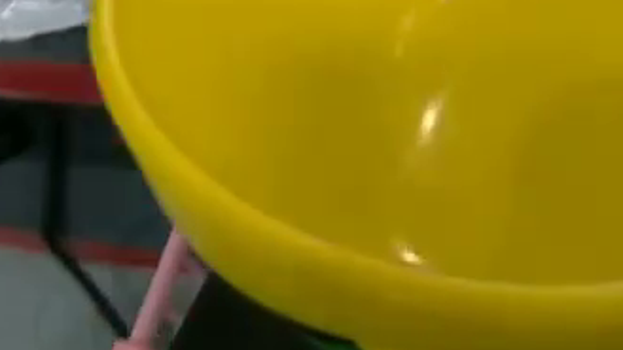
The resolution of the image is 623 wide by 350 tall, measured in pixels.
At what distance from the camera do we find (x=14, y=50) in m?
0.628

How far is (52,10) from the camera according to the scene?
61.6cm

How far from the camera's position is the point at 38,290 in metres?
1.062

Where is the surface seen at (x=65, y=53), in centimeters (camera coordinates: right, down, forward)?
(-23.2, -11.6, 60.9)

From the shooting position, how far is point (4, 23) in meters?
0.631

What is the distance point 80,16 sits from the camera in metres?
0.612

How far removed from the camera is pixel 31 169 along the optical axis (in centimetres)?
107.2

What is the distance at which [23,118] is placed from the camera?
43.75 inches

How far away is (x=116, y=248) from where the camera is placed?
97.3 centimetres

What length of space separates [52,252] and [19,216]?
0.299ft

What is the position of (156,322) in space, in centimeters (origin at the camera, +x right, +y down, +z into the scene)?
(-5.3, 5.1, 22.6)

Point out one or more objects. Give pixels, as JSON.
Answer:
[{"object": "yellow lid", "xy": [497, 74]}]
